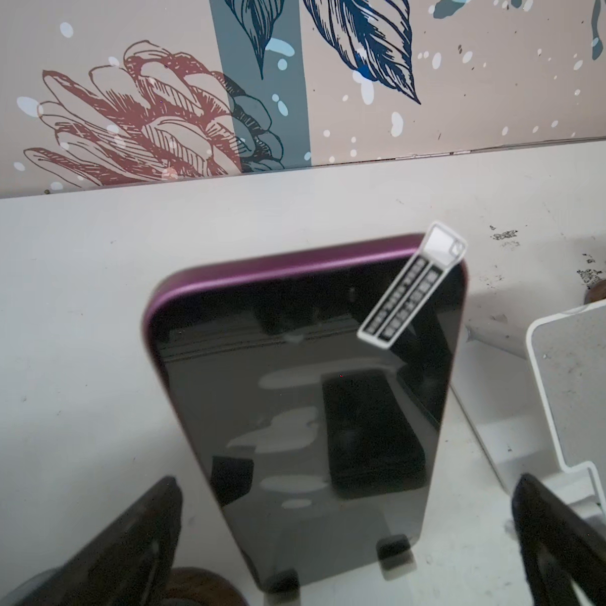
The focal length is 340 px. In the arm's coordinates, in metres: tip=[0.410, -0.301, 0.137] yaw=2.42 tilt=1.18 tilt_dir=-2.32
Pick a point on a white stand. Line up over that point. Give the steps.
White stand: pixel (597, 399)
Going straight down, the gripper lands at: (336, 515)
Error right in the picture ~ 0.128 m
Error up in the picture ~ 0.047 m
Picture right, in the arm's axes = (cos(yaw), sin(yaw)) = (cos(2.42), sin(2.42)) = (-0.751, 0.661)
Picture up, in the arm's axes = (-sin(yaw), cos(yaw)) = (-0.661, -0.751)
Move = error right * picture right + error up * picture up = 0.128 * (-0.751, 0.661) + 0.047 * (-0.661, -0.751) = (-0.127, 0.049) m
New position = tip + move = (0.410, -0.301) + (-0.127, 0.049) = (0.283, -0.252) m
Distance to move = sqrt((-0.127)**2 + 0.049**2) = 0.136 m
Lined up before the move (within 0.02 m)? 0.136 >= 0.02, so no
